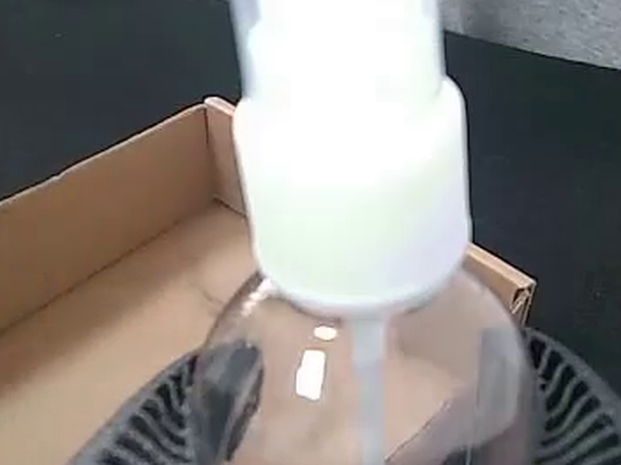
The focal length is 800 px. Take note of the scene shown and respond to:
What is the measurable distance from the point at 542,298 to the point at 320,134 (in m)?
0.229

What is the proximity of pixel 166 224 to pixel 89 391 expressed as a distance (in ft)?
0.252

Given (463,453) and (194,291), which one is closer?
(463,453)

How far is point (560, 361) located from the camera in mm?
108

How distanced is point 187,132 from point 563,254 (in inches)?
6.00

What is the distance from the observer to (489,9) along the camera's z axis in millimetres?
428

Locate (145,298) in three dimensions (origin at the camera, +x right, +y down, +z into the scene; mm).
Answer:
(-59, 24, 299)

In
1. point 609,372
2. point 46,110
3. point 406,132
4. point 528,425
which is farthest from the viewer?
point 46,110

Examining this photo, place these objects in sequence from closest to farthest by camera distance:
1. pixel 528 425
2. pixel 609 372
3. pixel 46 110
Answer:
pixel 528 425 → pixel 609 372 → pixel 46 110

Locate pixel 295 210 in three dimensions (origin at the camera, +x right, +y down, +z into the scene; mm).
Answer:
(-2, -2, 84)

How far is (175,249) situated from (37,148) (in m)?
0.089

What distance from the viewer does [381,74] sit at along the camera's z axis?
0.253 feet

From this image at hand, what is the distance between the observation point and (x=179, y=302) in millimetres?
297

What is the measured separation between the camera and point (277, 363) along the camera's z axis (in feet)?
0.320

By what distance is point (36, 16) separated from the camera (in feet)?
1.460

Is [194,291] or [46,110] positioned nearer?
[194,291]

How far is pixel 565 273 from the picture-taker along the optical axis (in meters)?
0.297

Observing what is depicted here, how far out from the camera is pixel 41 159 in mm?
354

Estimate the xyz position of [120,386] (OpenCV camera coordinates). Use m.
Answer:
(-0.061, 0.050, 0.272)

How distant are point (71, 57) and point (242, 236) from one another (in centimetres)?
16.1

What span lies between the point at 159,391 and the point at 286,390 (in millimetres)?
22

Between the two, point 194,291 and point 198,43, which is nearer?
point 194,291

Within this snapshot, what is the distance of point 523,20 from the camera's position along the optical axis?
424mm
